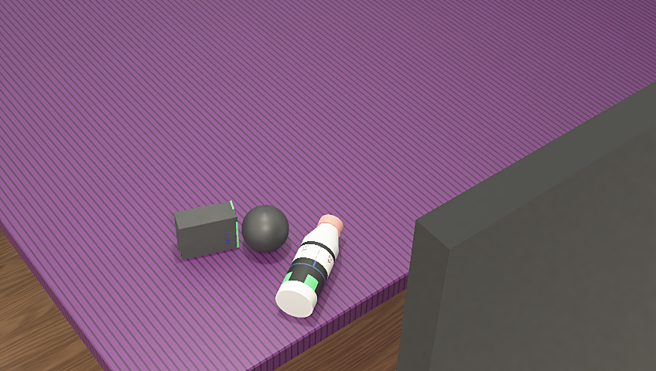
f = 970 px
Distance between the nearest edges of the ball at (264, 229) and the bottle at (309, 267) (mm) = 19mm
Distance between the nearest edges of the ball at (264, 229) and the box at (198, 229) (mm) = 4mm
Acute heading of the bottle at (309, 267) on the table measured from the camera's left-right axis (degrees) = 71 deg
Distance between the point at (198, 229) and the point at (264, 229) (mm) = 76mm
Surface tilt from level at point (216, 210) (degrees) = 0 deg
